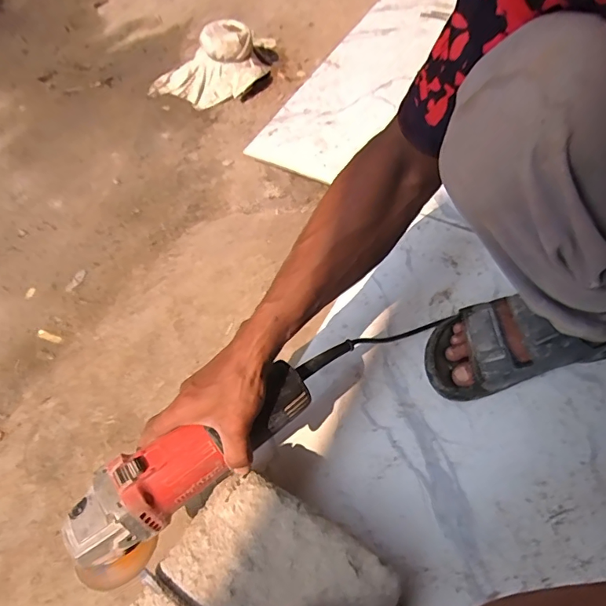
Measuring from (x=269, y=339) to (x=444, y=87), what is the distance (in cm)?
23.7

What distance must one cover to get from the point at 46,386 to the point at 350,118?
0.761 meters

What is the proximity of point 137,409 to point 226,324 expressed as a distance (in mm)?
184

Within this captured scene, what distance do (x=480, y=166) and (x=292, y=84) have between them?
4.218 feet

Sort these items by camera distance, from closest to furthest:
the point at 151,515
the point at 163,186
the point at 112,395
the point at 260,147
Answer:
the point at 151,515 → the point at 112,395 → the point at 260,147 → the point at 163,186

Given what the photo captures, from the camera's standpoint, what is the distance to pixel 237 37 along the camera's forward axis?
1327 mm

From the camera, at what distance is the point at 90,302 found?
1.001 meters

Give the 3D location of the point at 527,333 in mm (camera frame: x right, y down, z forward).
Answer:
(261, 35, 509)

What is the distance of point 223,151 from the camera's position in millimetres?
1249

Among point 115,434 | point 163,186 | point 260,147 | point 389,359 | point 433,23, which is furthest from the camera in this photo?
point 163,186

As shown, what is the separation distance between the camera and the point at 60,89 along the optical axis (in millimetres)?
1469

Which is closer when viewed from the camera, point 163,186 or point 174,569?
point 174,569

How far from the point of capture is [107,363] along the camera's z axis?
818 millimetres

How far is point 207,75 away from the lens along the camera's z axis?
1375mm

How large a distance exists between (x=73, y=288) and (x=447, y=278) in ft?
2.693

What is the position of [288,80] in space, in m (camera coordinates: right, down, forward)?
(-0.041, -0.673, 1.404)

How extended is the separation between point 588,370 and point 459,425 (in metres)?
0.183

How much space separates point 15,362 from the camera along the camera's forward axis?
0.936m

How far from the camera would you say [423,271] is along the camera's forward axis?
662mm

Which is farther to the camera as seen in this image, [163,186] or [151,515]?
[163,186]

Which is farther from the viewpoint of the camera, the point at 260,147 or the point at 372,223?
the point at 260,147

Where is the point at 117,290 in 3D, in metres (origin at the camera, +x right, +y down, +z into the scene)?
(-0.399, -0.027, 1.002)

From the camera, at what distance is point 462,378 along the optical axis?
53.5cm
